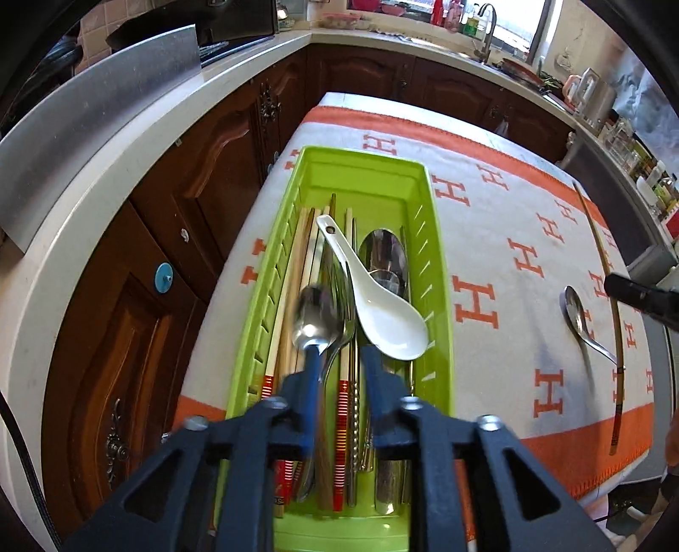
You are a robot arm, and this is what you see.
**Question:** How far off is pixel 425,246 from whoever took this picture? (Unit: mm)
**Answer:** 195 mm

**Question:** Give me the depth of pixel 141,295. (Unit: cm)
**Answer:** 23.1 cm

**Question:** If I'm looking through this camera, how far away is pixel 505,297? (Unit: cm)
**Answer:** 21.1 cm

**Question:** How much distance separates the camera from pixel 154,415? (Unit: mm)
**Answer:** 246 mm

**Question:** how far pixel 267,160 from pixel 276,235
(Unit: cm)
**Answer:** 49.9 cm

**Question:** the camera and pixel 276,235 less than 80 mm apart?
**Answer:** No

